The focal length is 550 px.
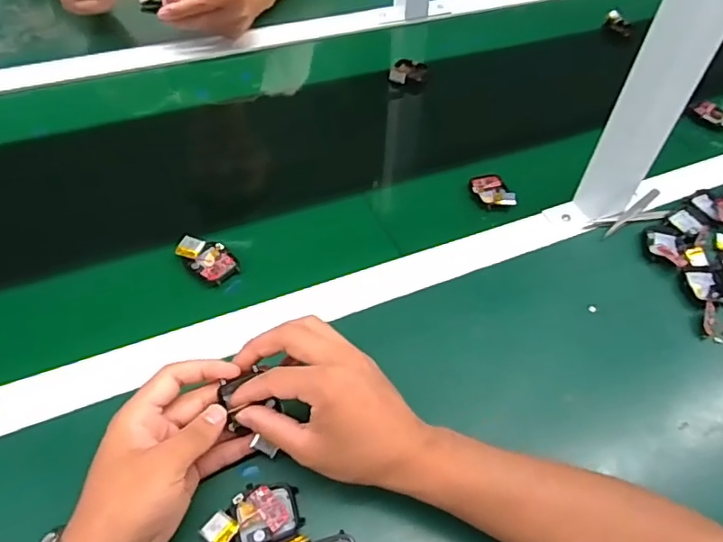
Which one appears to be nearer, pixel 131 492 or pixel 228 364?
pixel 131 492

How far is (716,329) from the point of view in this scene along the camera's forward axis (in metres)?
0.465

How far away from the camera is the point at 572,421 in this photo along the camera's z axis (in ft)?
1.443

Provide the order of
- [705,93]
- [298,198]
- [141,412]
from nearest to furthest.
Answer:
1. [141,412]
2. [298,198]
3. [705,93]

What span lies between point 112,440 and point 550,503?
10.58 inches

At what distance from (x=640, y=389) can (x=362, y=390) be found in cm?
25.9

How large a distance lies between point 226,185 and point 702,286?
3.007 feet

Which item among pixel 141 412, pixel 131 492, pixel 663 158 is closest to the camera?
pixel 131 492

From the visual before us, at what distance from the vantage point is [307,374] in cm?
34.0

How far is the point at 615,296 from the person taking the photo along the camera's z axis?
0.489 meters

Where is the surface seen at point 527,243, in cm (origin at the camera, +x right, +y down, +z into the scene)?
(16.3, -2.6, 52.6)

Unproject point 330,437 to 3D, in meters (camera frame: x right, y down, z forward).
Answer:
(-0.019, 0.103, 0.335)

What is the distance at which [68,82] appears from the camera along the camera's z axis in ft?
2.354

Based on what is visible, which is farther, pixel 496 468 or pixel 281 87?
pixel 281 87

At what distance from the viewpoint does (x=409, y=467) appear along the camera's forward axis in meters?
0.336

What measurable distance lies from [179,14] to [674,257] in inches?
24.40

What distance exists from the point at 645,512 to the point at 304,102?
106.3cm

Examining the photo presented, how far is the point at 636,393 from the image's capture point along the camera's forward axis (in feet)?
1.453

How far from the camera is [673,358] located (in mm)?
455

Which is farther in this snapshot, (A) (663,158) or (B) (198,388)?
(A) (663,158)

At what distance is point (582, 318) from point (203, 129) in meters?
0.868

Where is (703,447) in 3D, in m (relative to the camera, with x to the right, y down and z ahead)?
(0.274, 0.142, 0.411)

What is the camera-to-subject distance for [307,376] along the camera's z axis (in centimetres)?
34.0
